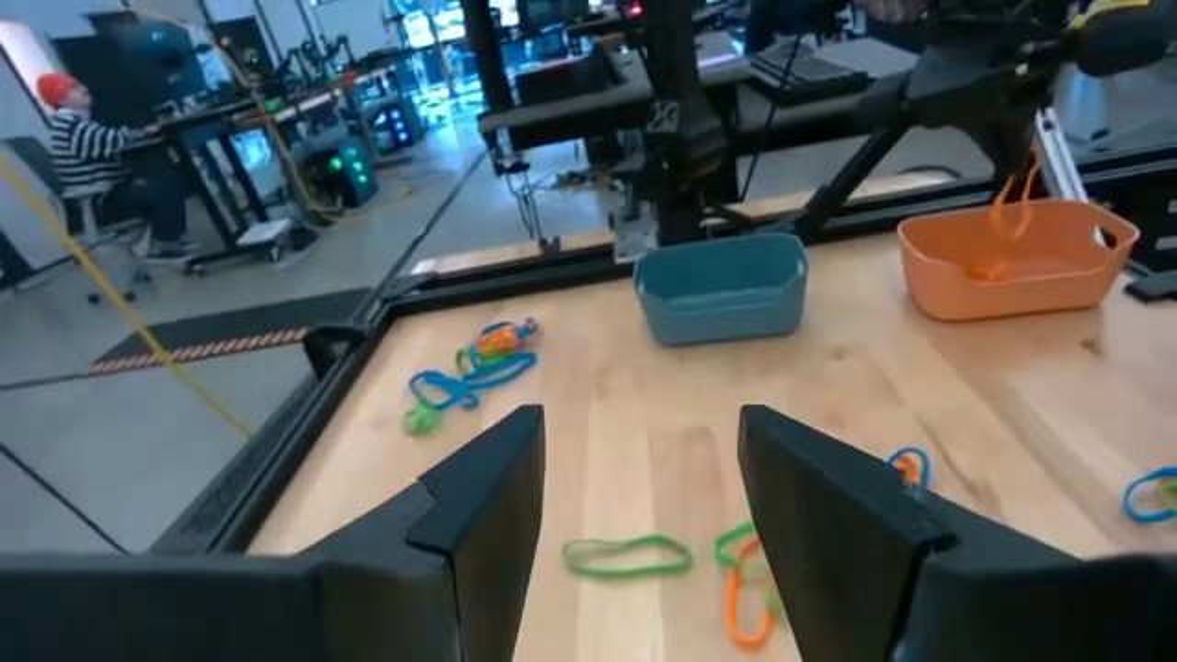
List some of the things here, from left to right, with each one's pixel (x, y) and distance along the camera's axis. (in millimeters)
office chair: [124, 238], 3834 mm
computer monitor: [160, 63], 3568 mm
black desk: [182, 142], 3650 mm
green rubber band: [422, 418], 523 mm
blue rubber band: [462, 392], 548 mm
green rubber band: [578, 556], 368 mm
teal plastic bin: [749, 285], 590 mm
orange plastic bin: [957, 267], 462 mm

